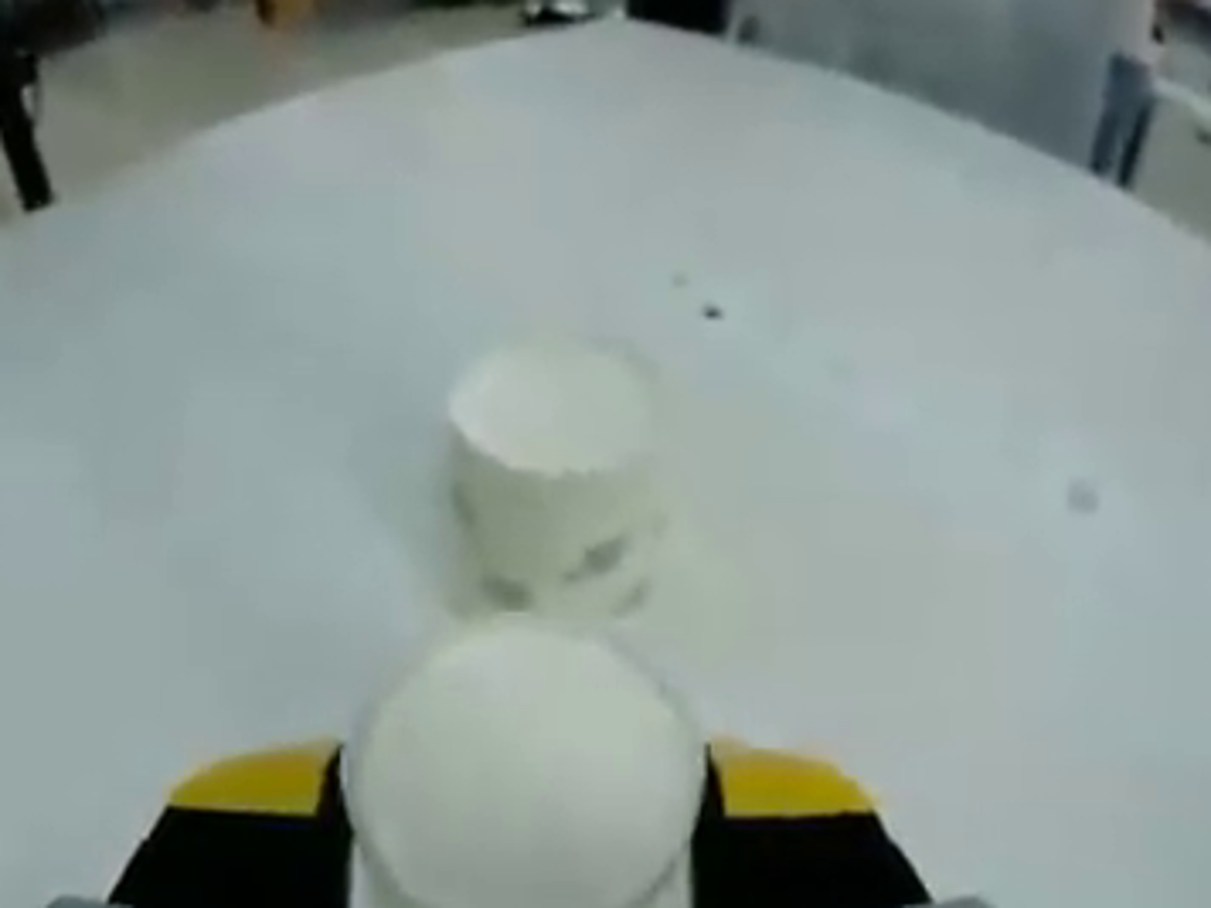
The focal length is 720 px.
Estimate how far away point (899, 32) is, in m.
0.689
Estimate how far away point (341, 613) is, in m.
0.221
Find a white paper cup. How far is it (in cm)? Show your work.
Position in the image: (556, 419)
Opposite edges: (454, 481), (658, 481)
Span in pixels = 658 - 454 = 204 px
True span ≈ 4.9 cm
Distance = focal length · true span / span in pixels = 720 · 4.9 / 204 = 17.3 cm
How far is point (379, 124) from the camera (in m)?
0.564
